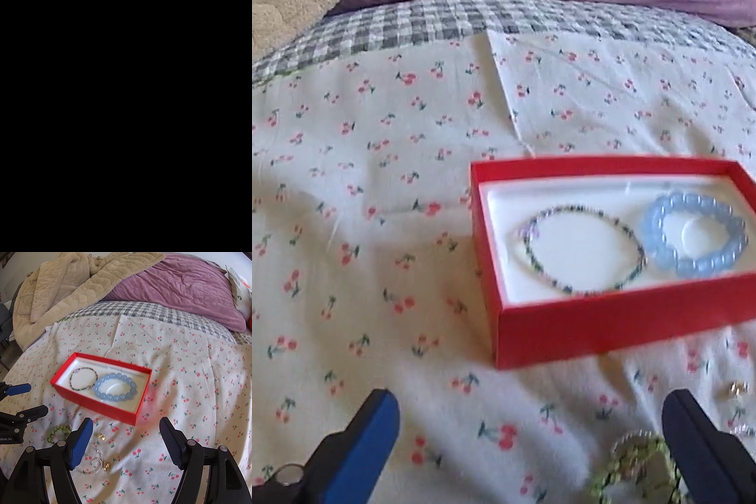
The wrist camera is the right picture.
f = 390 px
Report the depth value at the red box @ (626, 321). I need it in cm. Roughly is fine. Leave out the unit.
17
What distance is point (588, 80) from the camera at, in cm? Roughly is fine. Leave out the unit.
33
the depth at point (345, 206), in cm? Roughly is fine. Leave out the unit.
23
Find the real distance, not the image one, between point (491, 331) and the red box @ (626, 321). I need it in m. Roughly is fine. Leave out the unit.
0.06
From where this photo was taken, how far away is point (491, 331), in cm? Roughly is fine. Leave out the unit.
18
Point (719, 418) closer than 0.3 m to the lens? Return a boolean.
True
